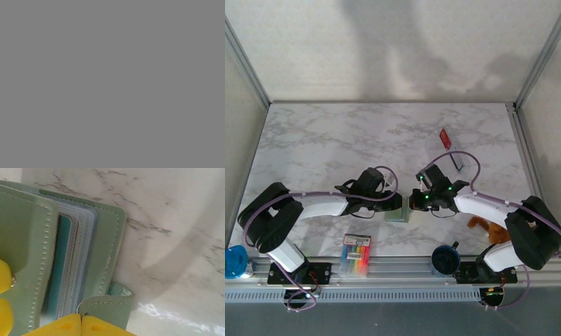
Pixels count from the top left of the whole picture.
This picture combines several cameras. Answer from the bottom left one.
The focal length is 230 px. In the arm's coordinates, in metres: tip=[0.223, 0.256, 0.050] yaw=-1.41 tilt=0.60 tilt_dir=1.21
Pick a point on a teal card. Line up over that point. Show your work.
Teal card: pixel (63, 252)
Spot straight below the gripper: (97, 313)
Offset right in the image ≈ -0.022 m
Offset up in the image ≈ 0.027 m
Image right, in the arm's axes = (cos(yaw), sin(yaw)) = (cos(-1.41), sin(-1.41)) = (0.160, -0.987)
Image up, in the arm's axes = (-sin(yaw), cos(yaw)) = (0.987, 0.160)
Move = offset right * image right + offset up * image up = -0.022 * (0.160, -0.987) + 0.027 * (0.987, 0.160) = (0.023, 0.026) m
Target = tip + move = (0.223, 0.256) + (0.023, 0.026) = (0.246, 0.282) m
Distance to move = sqrt(0.023^2 + 0.026^2) = 0.035 m
Lined up before the move (within 0.02 m)? 0.035 >= 0.02, so no
